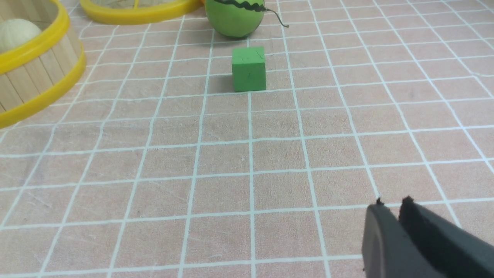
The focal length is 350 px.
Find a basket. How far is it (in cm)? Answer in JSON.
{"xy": [110, 12], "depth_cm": 51.8}
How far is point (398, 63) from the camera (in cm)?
39.9
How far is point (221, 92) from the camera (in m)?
0.38
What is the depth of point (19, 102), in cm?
36.1
